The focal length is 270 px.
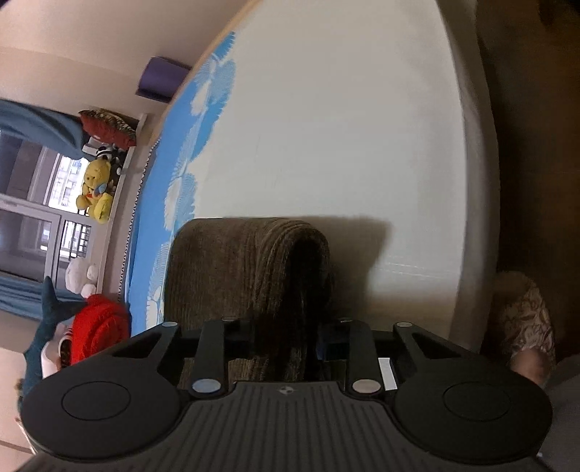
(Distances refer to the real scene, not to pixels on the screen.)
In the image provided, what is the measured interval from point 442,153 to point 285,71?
0.834ft

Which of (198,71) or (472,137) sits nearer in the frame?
(472,137)

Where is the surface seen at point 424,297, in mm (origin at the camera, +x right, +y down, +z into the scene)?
(75, 29, 133)

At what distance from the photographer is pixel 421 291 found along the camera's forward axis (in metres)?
0.14

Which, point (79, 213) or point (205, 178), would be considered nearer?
point (205, 178)

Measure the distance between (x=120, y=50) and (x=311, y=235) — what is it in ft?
5.19

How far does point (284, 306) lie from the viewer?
124 millimetres

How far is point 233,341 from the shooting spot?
0.09m

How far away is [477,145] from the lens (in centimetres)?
12.2

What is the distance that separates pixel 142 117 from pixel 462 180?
1654 mm

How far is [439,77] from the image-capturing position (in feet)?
0.46

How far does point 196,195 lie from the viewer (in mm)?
474

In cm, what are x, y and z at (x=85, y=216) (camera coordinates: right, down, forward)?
(-169.5, -24.1, 183.2)

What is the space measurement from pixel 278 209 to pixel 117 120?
1489 millimetres

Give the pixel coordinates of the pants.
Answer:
[247, 276]

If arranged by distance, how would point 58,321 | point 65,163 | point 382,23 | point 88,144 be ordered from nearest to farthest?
1. point 382,23
2. point 58,321
3. point 88,144
4. point 65,163

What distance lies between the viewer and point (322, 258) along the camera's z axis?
0.443ft

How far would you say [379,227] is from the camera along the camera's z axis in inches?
6.47
